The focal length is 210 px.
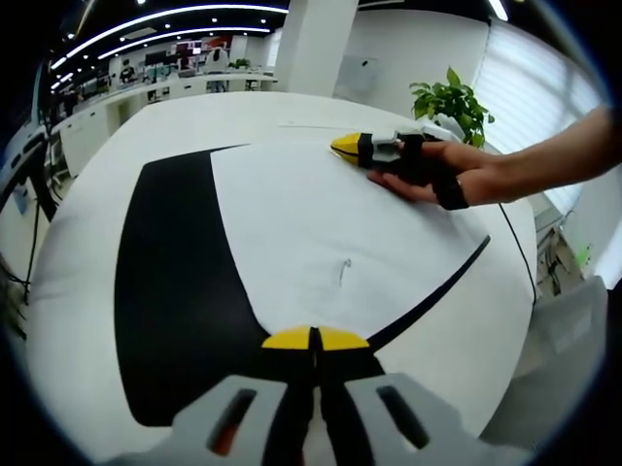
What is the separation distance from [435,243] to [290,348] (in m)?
0.195

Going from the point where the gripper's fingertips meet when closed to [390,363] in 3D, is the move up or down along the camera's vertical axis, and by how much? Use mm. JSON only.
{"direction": "down", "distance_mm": 33}

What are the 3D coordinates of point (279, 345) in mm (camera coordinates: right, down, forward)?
(-16, 54, 87)

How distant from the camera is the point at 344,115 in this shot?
633 millimetres

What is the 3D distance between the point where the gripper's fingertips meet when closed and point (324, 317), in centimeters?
1.4

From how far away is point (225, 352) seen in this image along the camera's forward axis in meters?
0.101

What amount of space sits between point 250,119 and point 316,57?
8.519ft

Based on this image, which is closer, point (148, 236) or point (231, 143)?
point (148, 236)

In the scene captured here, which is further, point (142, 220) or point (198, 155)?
point (198, 155)

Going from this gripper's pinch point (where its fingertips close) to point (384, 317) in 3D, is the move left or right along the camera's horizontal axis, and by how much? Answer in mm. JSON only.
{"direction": "right", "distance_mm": 48}

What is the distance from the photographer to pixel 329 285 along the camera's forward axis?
0.147m

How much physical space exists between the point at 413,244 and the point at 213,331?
19.5cm

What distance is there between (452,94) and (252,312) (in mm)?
975

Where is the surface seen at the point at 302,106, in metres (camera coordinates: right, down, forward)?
(-0.037, -0.443, 0.618)

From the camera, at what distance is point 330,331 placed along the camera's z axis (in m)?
0.099

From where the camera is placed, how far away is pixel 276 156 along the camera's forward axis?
0.903 ft

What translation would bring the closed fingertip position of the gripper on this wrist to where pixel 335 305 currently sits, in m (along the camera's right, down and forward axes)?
(0.012, -0.008, 0.021)

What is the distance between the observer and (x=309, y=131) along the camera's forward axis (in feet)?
1.325

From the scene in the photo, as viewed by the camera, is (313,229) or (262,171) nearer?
(313,229)

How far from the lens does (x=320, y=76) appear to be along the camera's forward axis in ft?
7.354

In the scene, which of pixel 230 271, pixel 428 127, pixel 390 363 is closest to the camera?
pixel 390 363

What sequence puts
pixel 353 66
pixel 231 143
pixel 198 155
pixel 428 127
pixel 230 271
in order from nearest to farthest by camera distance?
pixel 230 271 → pixel 428 127 → pixel 198 155 → pixel 231 143 → pixel 353 66

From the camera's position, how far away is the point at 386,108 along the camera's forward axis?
2.421m

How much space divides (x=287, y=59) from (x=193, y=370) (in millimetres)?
3059

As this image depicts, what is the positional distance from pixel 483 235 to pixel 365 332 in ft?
0.905

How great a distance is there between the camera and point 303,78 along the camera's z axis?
2169mm

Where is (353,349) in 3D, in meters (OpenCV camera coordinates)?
(0.018, 0.054, 0.082)
